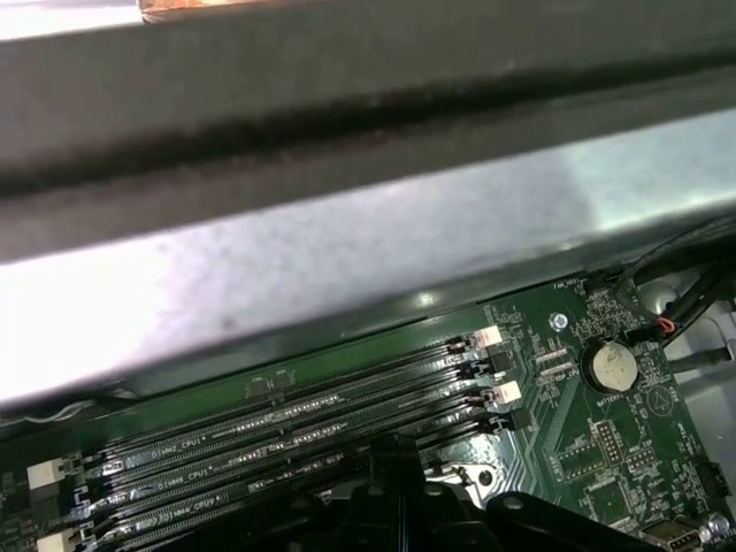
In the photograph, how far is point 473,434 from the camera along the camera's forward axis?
0.562 feet

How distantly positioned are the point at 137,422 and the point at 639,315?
205 mm

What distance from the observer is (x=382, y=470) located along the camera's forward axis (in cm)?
12.2

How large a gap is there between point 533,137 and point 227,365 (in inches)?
5.79

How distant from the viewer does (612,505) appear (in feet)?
0.576

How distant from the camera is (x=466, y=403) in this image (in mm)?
173

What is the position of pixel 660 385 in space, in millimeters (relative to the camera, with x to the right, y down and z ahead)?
(125, 45, 192)

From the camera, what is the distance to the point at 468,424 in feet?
0.562

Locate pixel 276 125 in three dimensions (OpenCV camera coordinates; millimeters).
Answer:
(-5, -8, 25)

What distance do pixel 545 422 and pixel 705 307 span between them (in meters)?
0.103

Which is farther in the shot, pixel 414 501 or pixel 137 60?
pixel 414 501

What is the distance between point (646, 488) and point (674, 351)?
0.225ft

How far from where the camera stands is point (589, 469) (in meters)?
0.177

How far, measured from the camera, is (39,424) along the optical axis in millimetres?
145

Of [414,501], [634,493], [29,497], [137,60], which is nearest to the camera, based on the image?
[137,60]

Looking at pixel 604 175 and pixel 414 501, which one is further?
pixel 414 501

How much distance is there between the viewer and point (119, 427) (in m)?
0.153

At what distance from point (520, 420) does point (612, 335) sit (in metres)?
0.066

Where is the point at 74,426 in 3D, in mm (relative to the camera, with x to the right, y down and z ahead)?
(-97, 48, 150)

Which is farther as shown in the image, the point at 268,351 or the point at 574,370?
the point at 574,370

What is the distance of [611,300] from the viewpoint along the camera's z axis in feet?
0.646

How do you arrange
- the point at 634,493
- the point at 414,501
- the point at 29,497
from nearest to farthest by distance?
the point at 414,501
the point at 29,497
the point at 634,493
